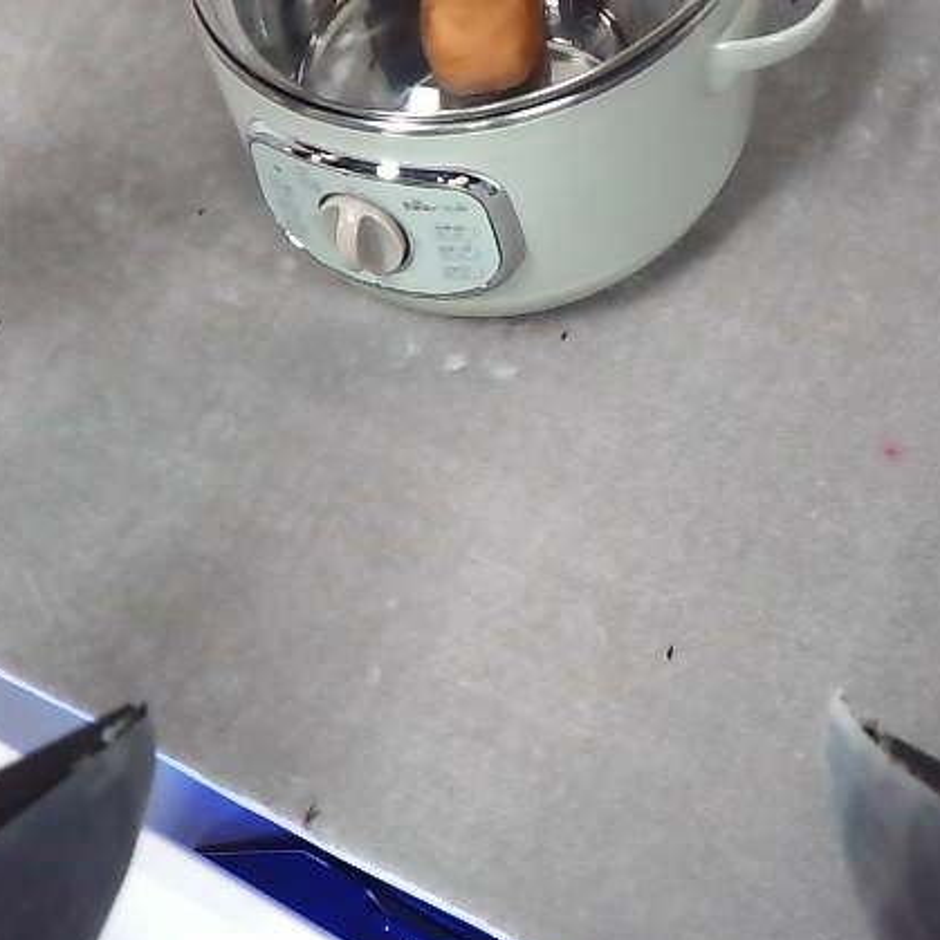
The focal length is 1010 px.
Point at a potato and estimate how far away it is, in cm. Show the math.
Location: (478, 43)
Edges: (425, 49), (546, 49)
Size in the image = 546 - 425 = 121 px
Actual size ~ 5.5 cm
Depth = focal length * actual size / size in the image = 1010 * 5.5 / 121 = 45.9 cm
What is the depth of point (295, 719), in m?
0.429
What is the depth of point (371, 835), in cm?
40.5
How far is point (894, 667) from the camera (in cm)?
40.6
